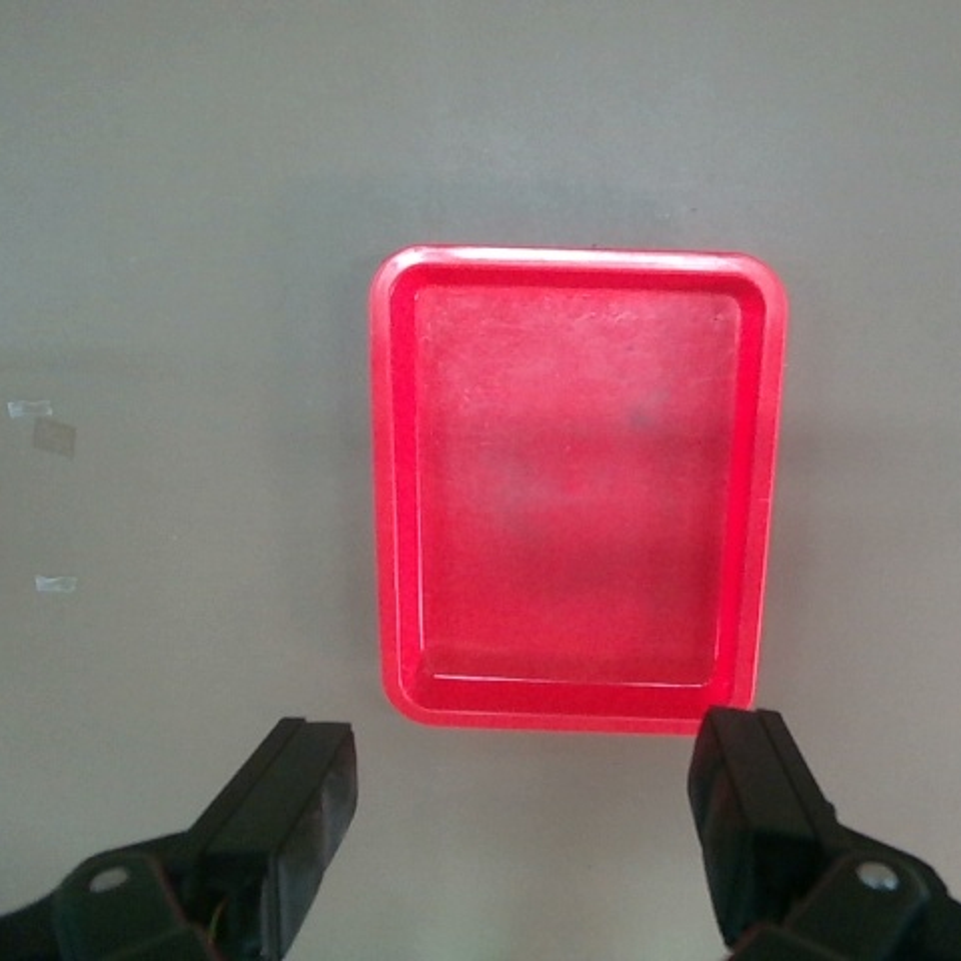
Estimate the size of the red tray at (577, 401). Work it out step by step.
True span ~ 33.1 cm
Edges: (567, 728), (580, 251)
Span in pixels = sqrt((580 - 567)**2 + (728 - 251)**2) = 477 px
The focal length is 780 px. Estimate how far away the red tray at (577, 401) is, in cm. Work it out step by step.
Distance from the camera = focal length * true span / span in pixels = 780 * 33.1 / 477 = 54.1 cm
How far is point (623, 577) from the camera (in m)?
0.557
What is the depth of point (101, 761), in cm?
60.6
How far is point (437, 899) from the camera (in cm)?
62.5
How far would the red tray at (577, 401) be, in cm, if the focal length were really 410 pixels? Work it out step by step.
Distance from the camera = focal length * true span / span in pixels = 410 * 33.1 / 477 = 28.5 cm
